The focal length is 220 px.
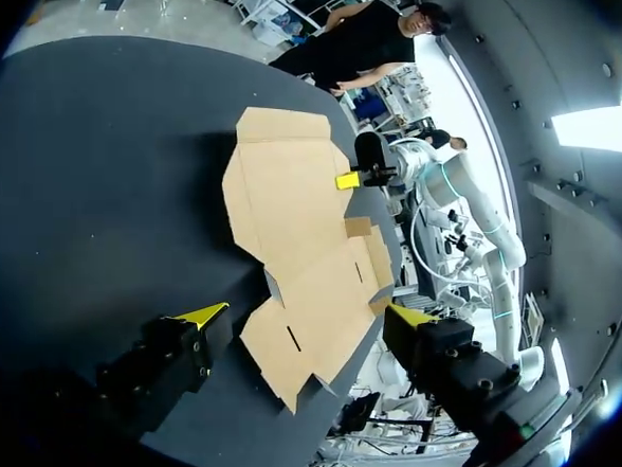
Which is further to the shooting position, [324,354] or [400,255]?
[400,255]

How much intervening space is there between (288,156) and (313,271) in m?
0.17

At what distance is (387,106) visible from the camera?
11.694 ft

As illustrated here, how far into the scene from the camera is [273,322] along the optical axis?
25.1 centimetres

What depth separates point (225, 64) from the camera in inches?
11.77

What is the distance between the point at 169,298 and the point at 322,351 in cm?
23.2

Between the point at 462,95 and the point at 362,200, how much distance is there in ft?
15.49

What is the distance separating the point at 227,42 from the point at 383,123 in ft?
10.63

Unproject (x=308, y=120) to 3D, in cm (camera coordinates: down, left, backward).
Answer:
(-17.3, 0.4, -31.1)

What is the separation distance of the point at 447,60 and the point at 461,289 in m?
4.53

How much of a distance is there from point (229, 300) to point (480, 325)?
233.69 inches

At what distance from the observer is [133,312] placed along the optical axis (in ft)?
0.44

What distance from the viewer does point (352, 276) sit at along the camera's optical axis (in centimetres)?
41.3

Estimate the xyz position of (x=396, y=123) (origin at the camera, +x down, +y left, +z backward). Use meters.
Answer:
(-2.101, -1.642, -3.697)

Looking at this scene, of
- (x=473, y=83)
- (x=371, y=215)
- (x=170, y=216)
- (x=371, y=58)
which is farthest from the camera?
(x=473, y=83)

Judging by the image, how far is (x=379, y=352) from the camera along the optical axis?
2147 millimetres

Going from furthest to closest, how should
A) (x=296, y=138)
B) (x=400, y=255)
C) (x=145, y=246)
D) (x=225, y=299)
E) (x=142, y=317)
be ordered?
(x=400, y=255) > (x=296, y=138) > (x=225, y=299) > (x=145, y=246) > (x=142, y=317)

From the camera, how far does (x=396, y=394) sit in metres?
2.30

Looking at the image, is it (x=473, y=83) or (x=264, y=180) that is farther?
(x=473, y=83)

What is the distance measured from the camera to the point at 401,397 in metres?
2.42

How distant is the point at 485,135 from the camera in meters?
3.15

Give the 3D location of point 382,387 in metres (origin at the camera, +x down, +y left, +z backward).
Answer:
(1.773, -0.823, -2.036)

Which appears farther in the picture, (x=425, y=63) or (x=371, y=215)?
(x=425, y=63)
